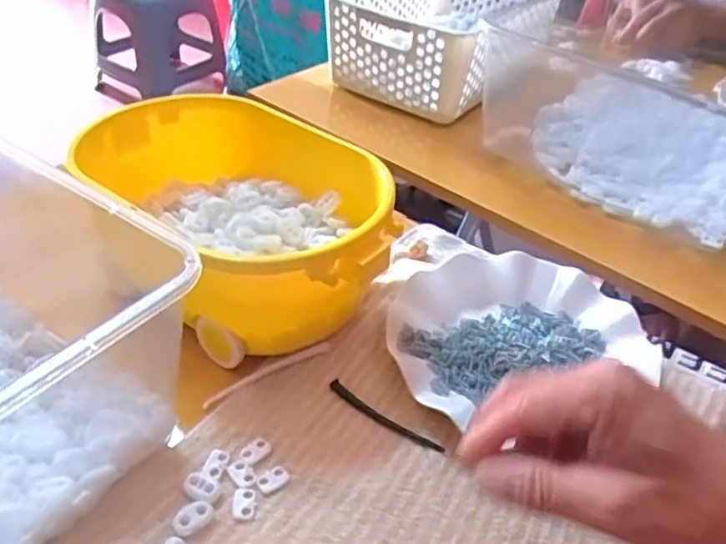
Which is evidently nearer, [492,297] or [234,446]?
[234,446]

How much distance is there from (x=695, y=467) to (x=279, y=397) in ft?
0.810

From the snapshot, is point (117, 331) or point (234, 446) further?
point (234, 446)

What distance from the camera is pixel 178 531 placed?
354 millimetres

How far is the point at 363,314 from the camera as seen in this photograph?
1.626ft

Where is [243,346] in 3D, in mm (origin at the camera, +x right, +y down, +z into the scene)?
(-79, 49, 436)

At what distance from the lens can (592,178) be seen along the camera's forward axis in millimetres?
676

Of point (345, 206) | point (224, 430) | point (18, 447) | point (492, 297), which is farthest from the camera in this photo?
point (345, 206)

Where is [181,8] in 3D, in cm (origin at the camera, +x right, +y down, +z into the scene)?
(-49.1, -71.2, 178.4)

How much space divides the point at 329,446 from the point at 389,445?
1.48 inches

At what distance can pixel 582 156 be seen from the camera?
71.2cm

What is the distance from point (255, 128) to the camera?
542 millimetres

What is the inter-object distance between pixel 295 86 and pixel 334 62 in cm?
5.5

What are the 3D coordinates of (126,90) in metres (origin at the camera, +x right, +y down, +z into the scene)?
(-0.658, -0.505, 1.835)

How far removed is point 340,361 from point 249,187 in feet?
0.556

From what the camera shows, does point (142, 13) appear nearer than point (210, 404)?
No

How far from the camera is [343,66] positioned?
0.788 metres

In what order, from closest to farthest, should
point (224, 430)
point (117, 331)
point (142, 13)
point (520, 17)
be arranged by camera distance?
1. point (117, 331)
2. point (224, 430)
3. point (520, 17)
4. point (142, 13)

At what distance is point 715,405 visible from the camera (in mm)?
456

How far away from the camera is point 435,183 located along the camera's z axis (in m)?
0.666

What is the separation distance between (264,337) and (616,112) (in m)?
0.538

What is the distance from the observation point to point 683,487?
28.9 cm

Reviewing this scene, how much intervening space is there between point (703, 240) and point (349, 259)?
0.366m
